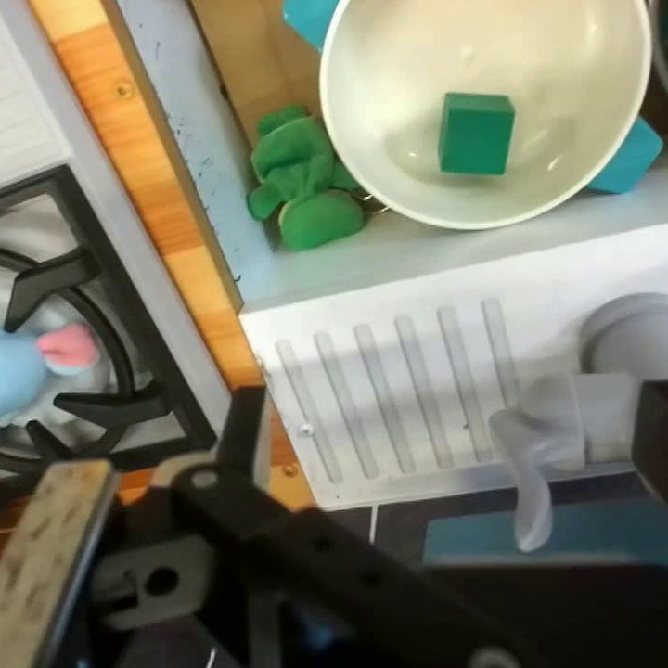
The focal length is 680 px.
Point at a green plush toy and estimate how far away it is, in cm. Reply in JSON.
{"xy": [307, 186], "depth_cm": 33.3}
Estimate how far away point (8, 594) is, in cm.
8.6
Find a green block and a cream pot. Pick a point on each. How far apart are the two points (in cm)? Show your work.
Green block: pixel (477, 134), depth ~ 30.4 cm
Cream pot: pixel (391, 65), depth ~ 31.0 cm
Offset in the image plane ~ 5.1 cm
Depth offset = 31.0 - 30.4 = 0.6 cm
Distance = sqrt(offset in the image plane**2 + depth offset**2) = sqrt(5.1**2 + 0.6**2) = 5.1 cm
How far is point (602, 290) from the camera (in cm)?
26.4
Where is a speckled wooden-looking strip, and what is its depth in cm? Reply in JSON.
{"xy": [33, 567], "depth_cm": 9.1}
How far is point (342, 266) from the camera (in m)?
0.309
